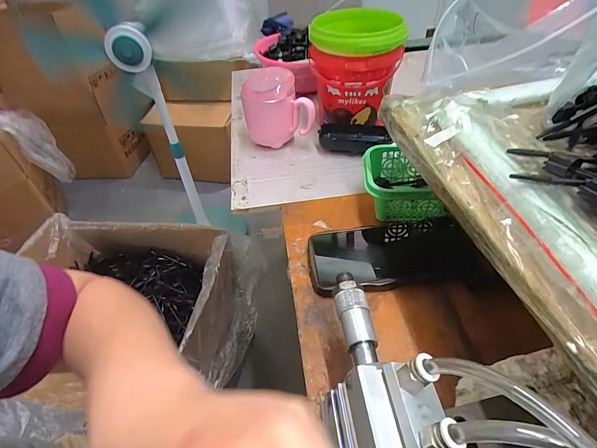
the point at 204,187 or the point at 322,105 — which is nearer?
the point at 322,105

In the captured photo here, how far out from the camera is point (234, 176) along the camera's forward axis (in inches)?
19.33

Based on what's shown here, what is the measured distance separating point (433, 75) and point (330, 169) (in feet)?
0.566

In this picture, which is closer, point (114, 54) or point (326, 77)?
point (326, 77)

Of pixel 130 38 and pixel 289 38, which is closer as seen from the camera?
pixel 289 38

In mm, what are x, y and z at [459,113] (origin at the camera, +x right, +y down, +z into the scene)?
(130, -89, 279)

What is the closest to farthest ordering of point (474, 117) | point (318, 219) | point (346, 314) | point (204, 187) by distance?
1. point (346, 314)
2. point (474, 117)
3. point (318, 219)
4. point (204, 187)

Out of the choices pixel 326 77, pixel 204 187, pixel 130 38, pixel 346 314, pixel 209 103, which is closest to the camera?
pixel 346 314

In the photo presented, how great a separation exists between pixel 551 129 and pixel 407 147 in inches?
4.12

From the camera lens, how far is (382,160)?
430mm

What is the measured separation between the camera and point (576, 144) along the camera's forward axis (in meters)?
0.258

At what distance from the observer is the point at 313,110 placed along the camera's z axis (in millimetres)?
499

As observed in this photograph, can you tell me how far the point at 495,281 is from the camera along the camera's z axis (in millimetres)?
314

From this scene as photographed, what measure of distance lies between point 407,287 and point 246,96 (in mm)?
342

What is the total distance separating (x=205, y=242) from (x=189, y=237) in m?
0.041

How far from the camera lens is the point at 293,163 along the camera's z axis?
1.672 ft

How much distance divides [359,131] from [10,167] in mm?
1363

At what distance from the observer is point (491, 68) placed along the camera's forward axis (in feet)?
1.235

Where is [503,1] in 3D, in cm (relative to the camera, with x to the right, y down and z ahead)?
(29.6, -32.1, 50.1)

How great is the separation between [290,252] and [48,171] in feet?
4.728

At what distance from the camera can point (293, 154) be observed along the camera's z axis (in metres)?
0.525

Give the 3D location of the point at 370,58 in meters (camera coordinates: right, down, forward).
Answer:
(0.094, -0.216, 0.453)

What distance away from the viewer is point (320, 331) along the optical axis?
31.4 cm
